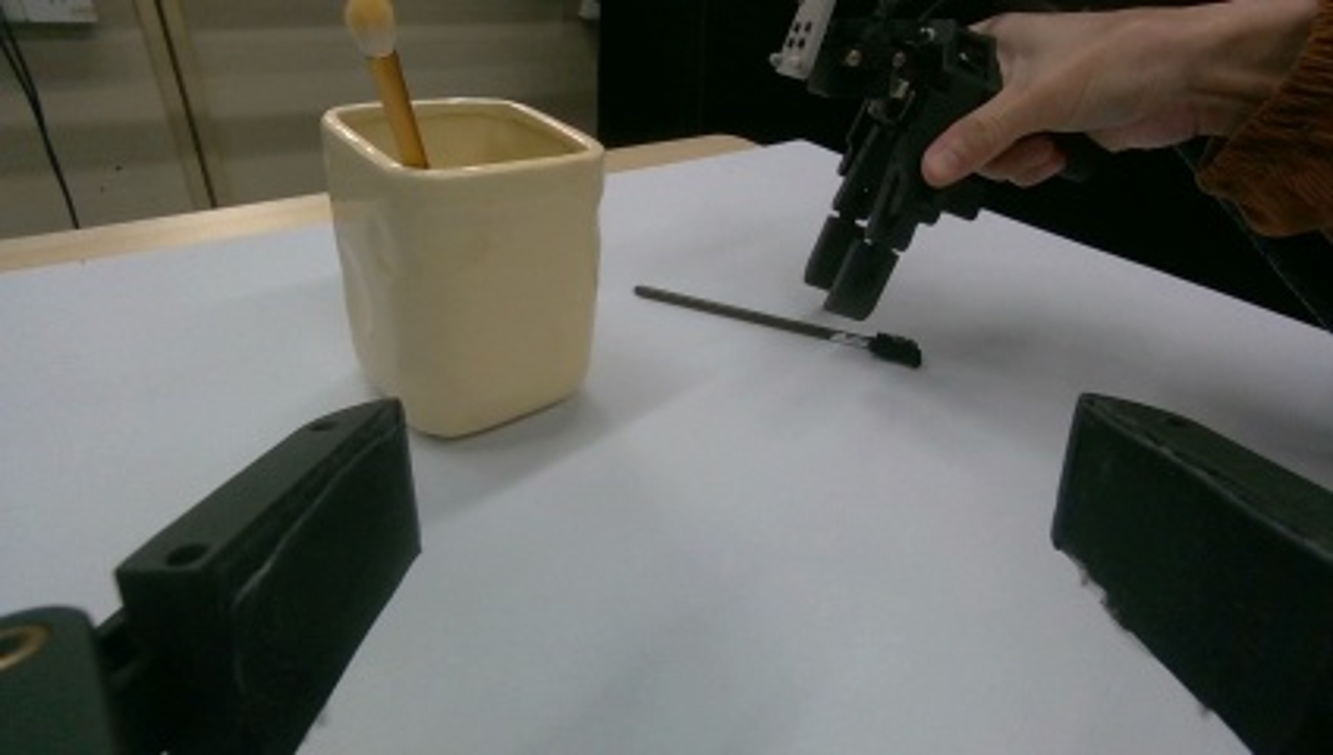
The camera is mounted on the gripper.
If the camera were centred on the brush at pixel (740,316) and should pan to centre the cup at pixel (466,268), which pan direction would be an error, left or right?
right
If the cup at pixel (466,268) were pushed sideways until it fit snugly against the brush at pixel (740,316), which way would it travel in the photo, right or left?
right
Suppose the image is mirrored top-to-bottom; is the wooden-handled stick at pixel (385,80) then positioned higher in it than the cup at pixel (466,268)?
no
Would the wooden-handled stick at pixel (385,80) have to move rightward in the picture to reach its centre?
yes
A gripper starting at the camera moves straight at a fixed speed. Which of the brush at pixel (740,316) or the wooden-handled stick at pixel (385,80) takes less time to reach?
the wooden-handled stick
Starting a slow downward pan at the top of the picture, which would a viewer see before the other: the wooden-handled stick at pixel (385,80) or the brush at pixel (740,316)?
the wooden-handled stick
